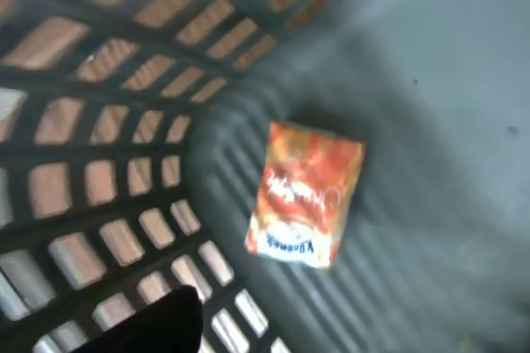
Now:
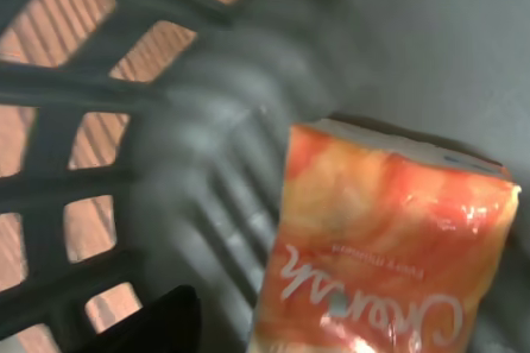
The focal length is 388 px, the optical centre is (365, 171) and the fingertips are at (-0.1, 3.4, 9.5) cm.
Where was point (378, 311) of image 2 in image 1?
[307, 195]
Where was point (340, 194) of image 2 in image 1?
[291, 148]
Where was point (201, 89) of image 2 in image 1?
[225, 106]
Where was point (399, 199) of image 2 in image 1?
[316, 149]
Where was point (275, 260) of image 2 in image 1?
[264, 176]
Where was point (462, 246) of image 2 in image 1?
[339, 166]
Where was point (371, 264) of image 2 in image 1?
[304, 175]
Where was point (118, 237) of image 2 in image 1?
[181, 177]
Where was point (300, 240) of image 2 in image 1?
[275, 167]
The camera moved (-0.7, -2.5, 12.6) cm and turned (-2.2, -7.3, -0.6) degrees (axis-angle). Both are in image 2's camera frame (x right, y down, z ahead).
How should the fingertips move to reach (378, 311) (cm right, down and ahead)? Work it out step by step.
In image 1: (307, 195)
Lens distortion: small
Corrected for the turn = (307, 195) rotated by (2.2, 7.3, 0.6) degrees = (357, 180)
Disparity in y = 180 - 311 = -131 px
Pixels from centre = 180 - 171 = 9 px
Depth = (focal length × move down - pixels from centre × move ahead) / disparity = (388 × (-2.5) - 9 × 12.6) / (-131) = (-970 - 113.4) / (-131) = -1083.4 / (-131) = 8.3 cm
Right of the camera = (x - centre x) × depth / focal length = (378 - 365) × 8.3 / 388 = 0.3 cm
Down from the camera = (y - centre y) × depth / focal length = (311 - 171) × 8.3 / 388 = 3.0 cm
Offset = (right, down, depth) - fingertips = (0.3, 3.0, 8.3) - (-0.1, 3.4, 9.5) = (0.4, -0.4, -1.2) cm
Between the fingers? yes
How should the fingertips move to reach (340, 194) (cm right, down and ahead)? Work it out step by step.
In image 1: (291, 148)
Lens distortion: small
Corrected for the turn = (291, 148) rotated by (2.2, 7.3, 0.6) degrees = (341, 133)
Disparity in y = 133 - 194 = -61 px
Pixels from centre = 133 - 171 = -38 px
Depth = (focal length × move down - pixels from centre × move ahead) / disparity = (388 × (-2.5) - (-38) × 12.6) / (-61) = (-970 - (-478.8)) / (-61) = -491.2 / (-61) = 8.1 cm
Right of the camera = (x - centre x) × depth / focal length = (340 - 365) × 8.1 / 388 = -0.5 cm
Down from the camera = (y - centre y) × depth / focal length = (194 - 171) × 8.1 / 388 = 0.5 cm
Offset = (right, down, depth) - fingertips = (-0.5, 0.5, 8.1) - (-0.1, 3.4, 9.5) = (-0.4, -2.9, -1.4) cm
Between the fingers? no
